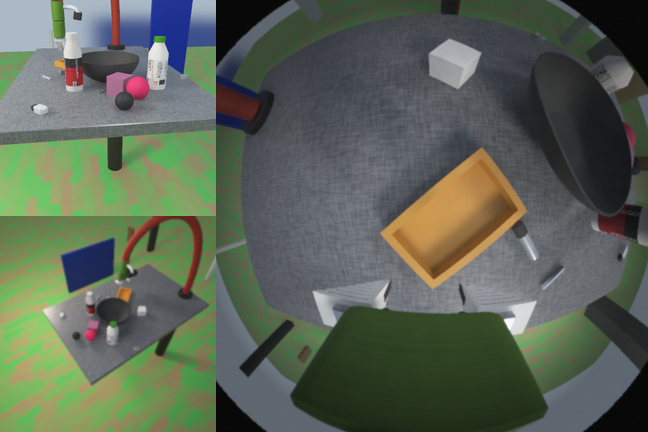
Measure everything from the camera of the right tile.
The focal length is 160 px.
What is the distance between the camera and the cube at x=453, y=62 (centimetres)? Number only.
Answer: 10.6
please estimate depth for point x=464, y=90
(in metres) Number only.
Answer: 0.146
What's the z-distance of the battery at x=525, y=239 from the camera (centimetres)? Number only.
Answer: 15.3
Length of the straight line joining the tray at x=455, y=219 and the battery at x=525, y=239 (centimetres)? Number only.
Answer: 7.9
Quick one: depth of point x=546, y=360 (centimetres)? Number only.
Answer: 114.1
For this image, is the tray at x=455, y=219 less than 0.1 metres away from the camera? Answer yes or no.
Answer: No.
